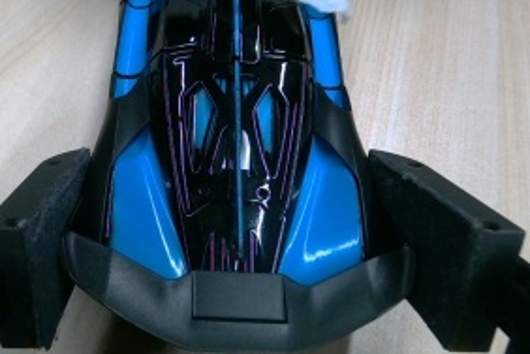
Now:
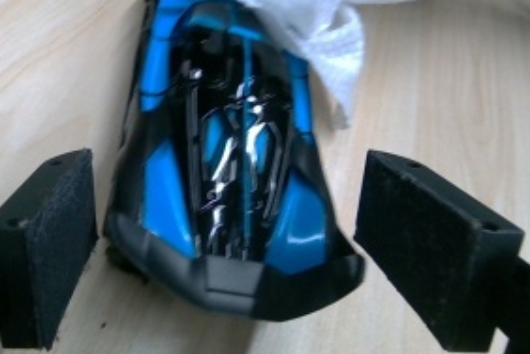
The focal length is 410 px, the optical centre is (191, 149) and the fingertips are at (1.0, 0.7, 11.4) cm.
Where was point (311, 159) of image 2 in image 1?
[339, 122]
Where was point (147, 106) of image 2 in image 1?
[123, 91]
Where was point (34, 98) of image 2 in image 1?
[16, 102]
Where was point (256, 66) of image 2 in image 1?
[250, 16]
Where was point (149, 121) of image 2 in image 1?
[118, 110]
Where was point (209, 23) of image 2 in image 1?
out of view
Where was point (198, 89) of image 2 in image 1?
[181, 60]
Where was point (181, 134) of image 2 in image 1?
[160, 119]
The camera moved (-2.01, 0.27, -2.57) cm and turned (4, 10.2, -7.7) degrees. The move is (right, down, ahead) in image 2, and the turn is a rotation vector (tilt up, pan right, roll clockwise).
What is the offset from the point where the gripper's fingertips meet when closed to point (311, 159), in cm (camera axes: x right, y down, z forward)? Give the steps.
Same point in image 1: (339, 122)
Lens distortion: small
Without the rotation = (339, 122) rotated by (-4, -10.2, 7.7) degrees = (261, 166)
Disparity in x = 261 - 311 = -50 px
Pixels from centre = 261 - 191 = 70 px
Depth = (focal length × move right - pixels from centre × move ahead) / disparity = (410 × (-2.01) - 70 × (-2.57)) / (-50) = (-824.1 - (-179.9)) / (-50) = -644.2 / (-50) = 12.9 cm
Right of the camera = (x - centre x) × depth / focal length = (311 - 191) × 12.9 / 410 = 3.8 cm
Down from the camera = (y - centre y) × depth / focal length = (159 - 149) × 12.9 / 410 = 0.3 cm
From the fingertips = (right, down, depth) - fingertips = (3.8, 0.3, 12.9) - (1.0, 0.7, 11.4) = (2.8, -0.4, 1.5) cm
Between the fingers? no
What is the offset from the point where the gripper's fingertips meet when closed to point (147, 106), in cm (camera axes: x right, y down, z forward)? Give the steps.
Same point in image 1: (123, 91)
Lens distortion: small
Without the rotation = (123, 91) rotated by (-4, -10.2, 7.7) degrees = (53, 104)
Disparity in x = 53 - 147 = -94 px
Pixels from centre = 53 - 191 = -138 px
Depth = (focal length × move right - pixels from centre × move ahead) / disparity = (410 × (-2.01) - (-138) × (-2.57)) / (-94) = (-824.1 - 354.66) / (-94) = -1178.76 / (-94) = 12.5 cm
Right of the camera = (x - centre x) × depth / focal length = (147 - 191) × 12.5 / 410 = -1.3 cm
Down from the camera = (y - centre y) × depth / focal length = (106 - 149) × 12.5 / 410 = -1.3 cm
From the fingertips = (right, down, depth) - fingertips = (-1.3, -1.3, 12.5) - (1.0, 0.7, 11.4) = (-2.3, -2.0, 1.1) cm
Between the fingers? no
